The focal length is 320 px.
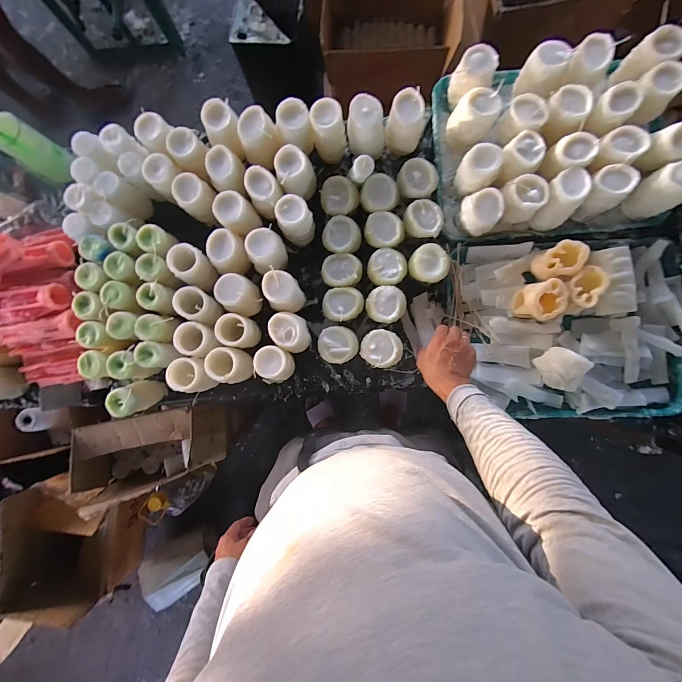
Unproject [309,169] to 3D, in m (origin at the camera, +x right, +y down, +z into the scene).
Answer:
(-0.059, -0.325, 0.612)

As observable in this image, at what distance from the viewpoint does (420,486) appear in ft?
1.03

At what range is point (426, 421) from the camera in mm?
1253

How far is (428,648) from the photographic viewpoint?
0.17 metres

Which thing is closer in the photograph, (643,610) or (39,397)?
(643,610)

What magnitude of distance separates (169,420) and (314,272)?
24.49 inches

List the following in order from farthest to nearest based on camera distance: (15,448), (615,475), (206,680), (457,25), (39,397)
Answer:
(615,475), (15,448), (457,25), (39,397), (206,680)

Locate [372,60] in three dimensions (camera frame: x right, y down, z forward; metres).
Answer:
(0.093, -0.821, 0.942)

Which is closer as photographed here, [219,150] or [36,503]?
[219,150]

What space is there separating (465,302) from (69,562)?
1.48 m

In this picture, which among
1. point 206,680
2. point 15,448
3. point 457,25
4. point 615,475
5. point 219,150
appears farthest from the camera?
point 615,475

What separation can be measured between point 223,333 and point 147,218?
1.142 feet

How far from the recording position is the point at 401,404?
50.75 inches

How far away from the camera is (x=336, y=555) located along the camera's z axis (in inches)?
9.92

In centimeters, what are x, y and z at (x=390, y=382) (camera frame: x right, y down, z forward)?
(10.2, 8.6, 66.4)

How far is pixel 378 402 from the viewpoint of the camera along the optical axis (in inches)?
52.08

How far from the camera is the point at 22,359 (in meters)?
0.65

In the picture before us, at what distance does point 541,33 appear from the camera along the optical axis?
0.90 metres

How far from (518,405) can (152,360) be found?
69.3 centimetres

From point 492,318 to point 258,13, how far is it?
130.1 cm

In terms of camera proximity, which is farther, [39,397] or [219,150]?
[39,397]

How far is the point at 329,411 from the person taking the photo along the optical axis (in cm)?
131.9

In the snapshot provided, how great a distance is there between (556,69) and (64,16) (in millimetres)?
1932
